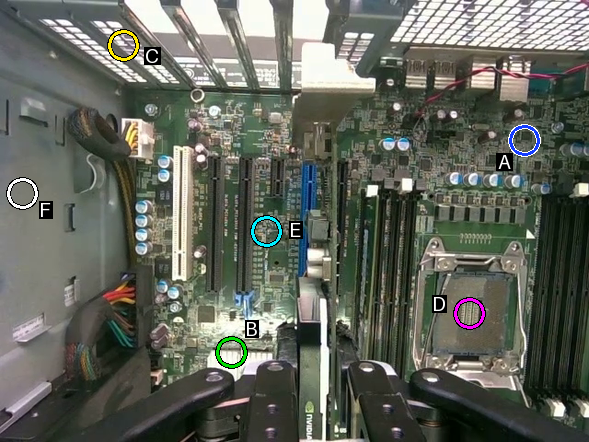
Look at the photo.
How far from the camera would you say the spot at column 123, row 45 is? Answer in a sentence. The depth is 0.16 m.
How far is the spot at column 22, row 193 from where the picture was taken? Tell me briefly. 0.15 m from the camera.
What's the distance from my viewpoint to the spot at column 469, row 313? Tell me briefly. About 0.25 m.
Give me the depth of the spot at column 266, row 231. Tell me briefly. Roughly 0.24 m.
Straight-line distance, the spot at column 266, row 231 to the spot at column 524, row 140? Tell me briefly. Estimated: 0.18 m.
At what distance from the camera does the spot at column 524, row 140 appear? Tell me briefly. 0.24 m from the camera.
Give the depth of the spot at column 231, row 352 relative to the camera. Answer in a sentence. The camera is 0.25 m from the spot at column 231, row 352.
